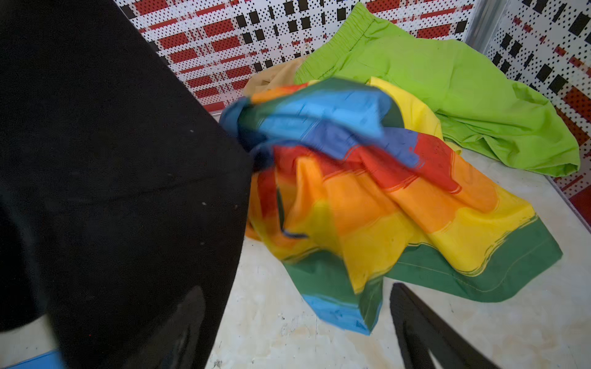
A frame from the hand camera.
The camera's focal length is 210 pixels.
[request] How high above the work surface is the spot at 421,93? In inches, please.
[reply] approximately 2.4 inches
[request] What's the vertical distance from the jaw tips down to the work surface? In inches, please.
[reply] approximately 8.6 inches
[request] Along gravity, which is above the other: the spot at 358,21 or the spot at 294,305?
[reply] the spot at 358,21
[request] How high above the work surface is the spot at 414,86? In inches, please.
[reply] approximately 2.7 inches
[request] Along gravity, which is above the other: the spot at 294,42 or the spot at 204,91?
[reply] the spot at 294,42
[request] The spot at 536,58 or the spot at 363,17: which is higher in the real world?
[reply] the spot at 363,17
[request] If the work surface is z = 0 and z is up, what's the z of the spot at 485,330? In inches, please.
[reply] approximately 0.0 inches
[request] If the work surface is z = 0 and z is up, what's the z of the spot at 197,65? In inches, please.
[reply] approximately 3.6 inches
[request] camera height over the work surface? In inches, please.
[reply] approximately 12.7 inches
